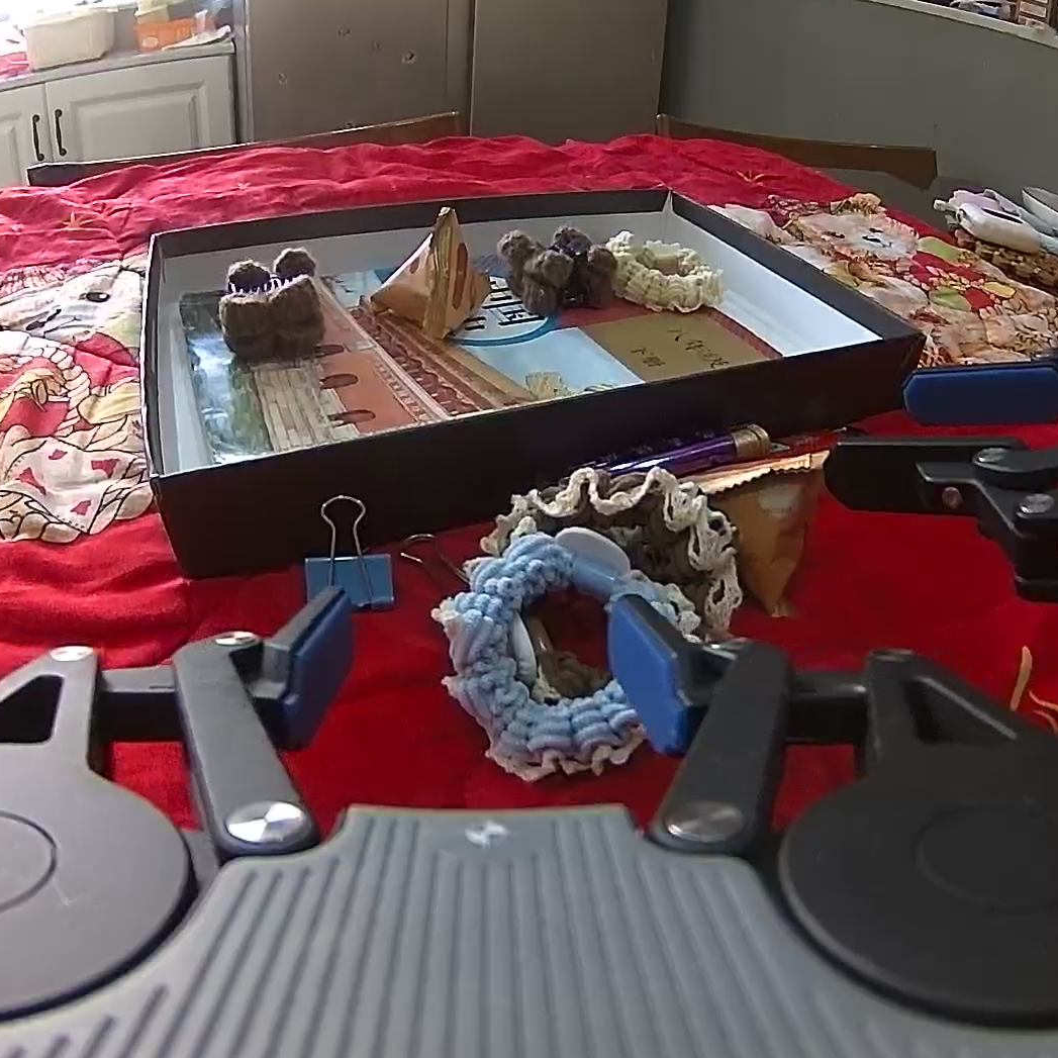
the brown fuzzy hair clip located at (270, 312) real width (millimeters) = 43
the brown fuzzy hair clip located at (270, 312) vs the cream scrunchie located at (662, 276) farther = cream scrunchie
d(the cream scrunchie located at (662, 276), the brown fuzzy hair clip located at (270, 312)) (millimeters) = 197
